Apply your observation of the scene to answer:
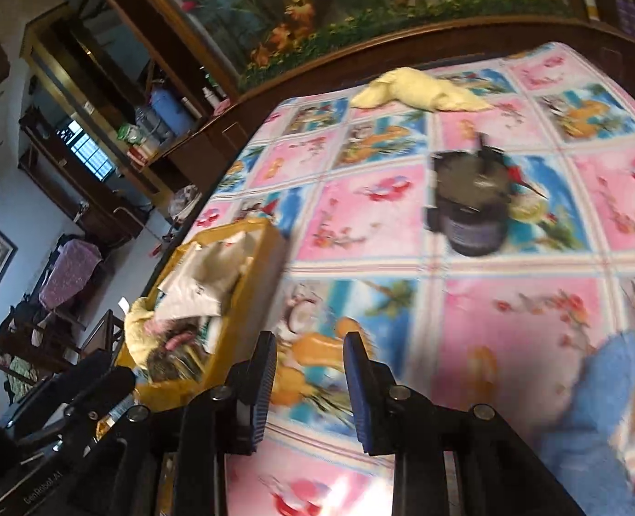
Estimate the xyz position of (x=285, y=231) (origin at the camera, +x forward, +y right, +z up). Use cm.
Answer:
(32.7, -3.7, 3.1)

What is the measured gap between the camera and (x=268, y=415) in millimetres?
195

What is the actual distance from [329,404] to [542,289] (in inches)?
6.79

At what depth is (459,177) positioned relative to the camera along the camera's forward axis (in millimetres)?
174

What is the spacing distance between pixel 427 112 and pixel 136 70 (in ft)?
7.86

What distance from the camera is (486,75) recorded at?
34.9cm

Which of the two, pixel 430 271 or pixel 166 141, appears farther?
pixel 166 141

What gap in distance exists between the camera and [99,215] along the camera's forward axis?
2.89m

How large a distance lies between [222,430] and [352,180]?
0.30 metres

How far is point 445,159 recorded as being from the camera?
190 millimetres

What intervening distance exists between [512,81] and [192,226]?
593 millimetres

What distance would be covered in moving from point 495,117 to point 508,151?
8.1 cm

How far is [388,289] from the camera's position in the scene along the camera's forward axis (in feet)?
0.71

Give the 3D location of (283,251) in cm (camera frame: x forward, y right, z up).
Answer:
(29.5, -3.5, 0.7)

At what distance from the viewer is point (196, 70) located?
4.207 ft

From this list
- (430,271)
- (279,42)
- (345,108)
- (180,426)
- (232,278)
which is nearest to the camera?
(180,426)

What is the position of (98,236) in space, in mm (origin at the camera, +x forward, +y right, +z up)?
(3271, -3234, 344)

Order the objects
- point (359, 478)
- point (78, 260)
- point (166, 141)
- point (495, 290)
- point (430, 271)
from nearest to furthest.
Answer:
point (359, 478) < point (495, 290) < point (430, 271) < point (166, 141) < point (78, 260)

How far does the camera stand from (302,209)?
33.7 centimetres

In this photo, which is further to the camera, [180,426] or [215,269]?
[215,269]

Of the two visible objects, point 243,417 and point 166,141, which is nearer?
point 243,417

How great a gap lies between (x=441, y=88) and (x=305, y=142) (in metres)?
0.24

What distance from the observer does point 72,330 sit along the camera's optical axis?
105.15 inches
